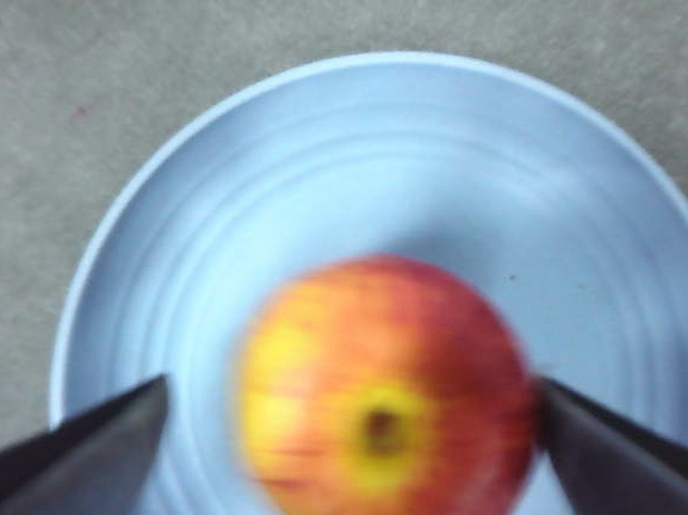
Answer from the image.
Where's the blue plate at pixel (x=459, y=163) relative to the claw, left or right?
right

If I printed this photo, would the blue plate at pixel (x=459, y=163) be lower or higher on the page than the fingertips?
Higher.

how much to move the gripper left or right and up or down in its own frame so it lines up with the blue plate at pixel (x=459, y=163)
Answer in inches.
1.3 to the right; 1.8 up

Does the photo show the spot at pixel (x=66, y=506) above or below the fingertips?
Below.

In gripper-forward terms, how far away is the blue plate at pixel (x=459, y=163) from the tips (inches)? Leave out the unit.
2.7

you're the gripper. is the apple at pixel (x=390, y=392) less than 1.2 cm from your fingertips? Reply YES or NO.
NO.

